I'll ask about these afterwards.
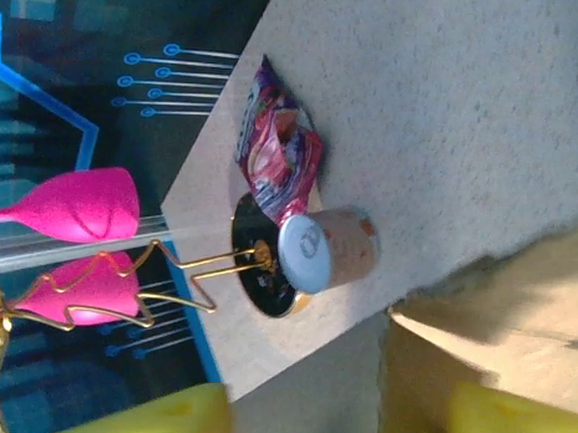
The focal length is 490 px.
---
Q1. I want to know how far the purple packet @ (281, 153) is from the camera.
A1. 20.0 inches

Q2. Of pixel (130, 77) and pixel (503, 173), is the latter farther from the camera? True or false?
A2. false

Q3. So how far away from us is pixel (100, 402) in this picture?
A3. 29.9 inches

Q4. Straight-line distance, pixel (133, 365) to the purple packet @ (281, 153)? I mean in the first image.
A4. 19.5 inches

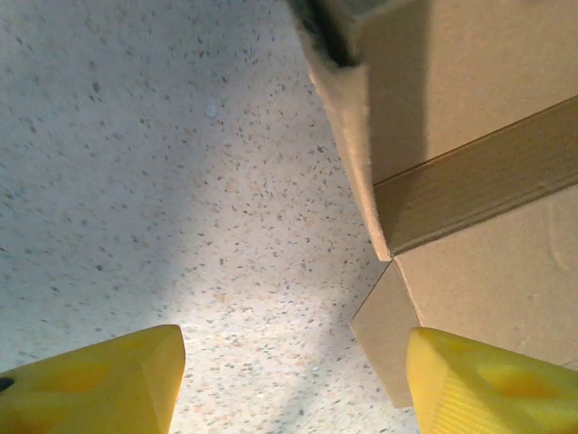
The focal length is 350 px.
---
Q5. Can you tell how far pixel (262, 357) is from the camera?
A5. 9.7 inches

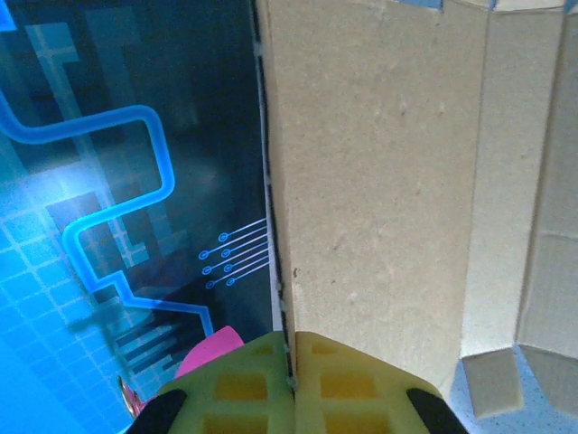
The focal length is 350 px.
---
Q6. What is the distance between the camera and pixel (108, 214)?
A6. 17.5 inches

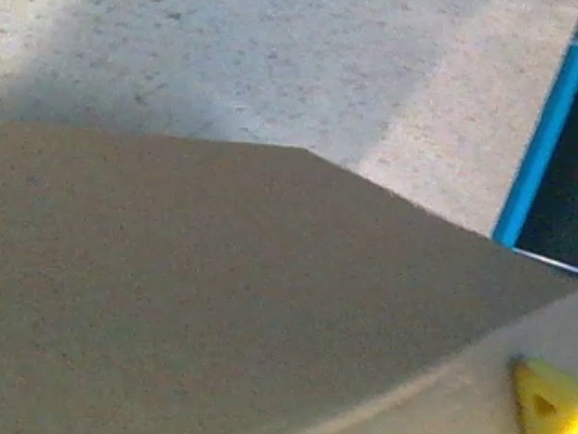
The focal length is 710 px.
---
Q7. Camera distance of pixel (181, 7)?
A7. 14.1 inches

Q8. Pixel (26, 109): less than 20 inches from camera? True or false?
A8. true

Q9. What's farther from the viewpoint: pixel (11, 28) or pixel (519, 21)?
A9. pixel (519, 21)

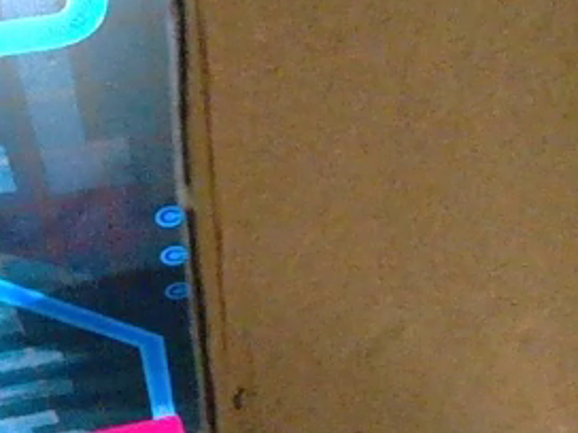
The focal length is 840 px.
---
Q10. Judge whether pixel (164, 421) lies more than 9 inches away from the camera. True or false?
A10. true

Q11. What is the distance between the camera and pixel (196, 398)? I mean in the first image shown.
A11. 3.3 inches

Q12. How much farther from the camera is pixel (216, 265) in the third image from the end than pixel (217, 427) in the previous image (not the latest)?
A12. 20.3 inches

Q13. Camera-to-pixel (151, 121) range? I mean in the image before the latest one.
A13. 14.3 inches

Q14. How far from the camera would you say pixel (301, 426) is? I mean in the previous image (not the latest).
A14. 3.9 inches

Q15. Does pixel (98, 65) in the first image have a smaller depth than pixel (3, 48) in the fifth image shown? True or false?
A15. false

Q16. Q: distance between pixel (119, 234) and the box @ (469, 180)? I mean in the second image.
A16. 7.9 inches

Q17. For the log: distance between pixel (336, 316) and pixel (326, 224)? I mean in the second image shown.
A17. 2.7 inches

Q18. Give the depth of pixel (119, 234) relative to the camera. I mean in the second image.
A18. 8.3 inches

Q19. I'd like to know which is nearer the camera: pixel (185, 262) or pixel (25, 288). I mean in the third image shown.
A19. pixel (25, 288)

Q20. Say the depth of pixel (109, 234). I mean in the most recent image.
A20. 19.2 inches

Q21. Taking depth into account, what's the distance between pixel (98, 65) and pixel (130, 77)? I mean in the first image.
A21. 1.6 inches

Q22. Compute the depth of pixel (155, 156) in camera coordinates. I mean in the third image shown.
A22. 17.5 inches

